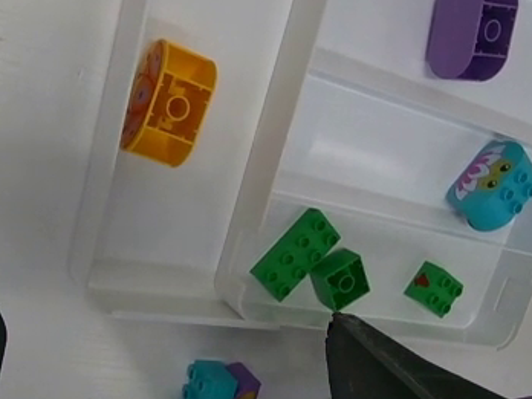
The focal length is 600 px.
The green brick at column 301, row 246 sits 27.7 cm from the gripper's fingertips.
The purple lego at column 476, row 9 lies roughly 33.8 cm from the fingertips.
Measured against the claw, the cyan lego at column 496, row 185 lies right.
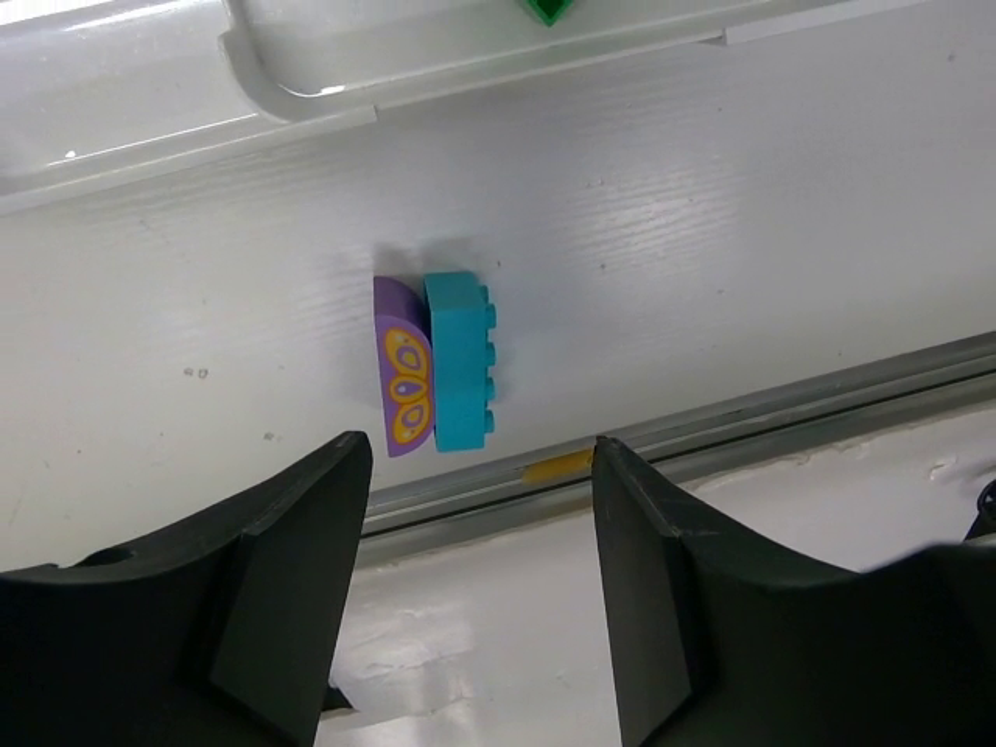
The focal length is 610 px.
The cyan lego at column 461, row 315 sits 7.5 cm from the gripper's fingertips.
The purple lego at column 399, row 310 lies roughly 8.1 cm from the fingertips.
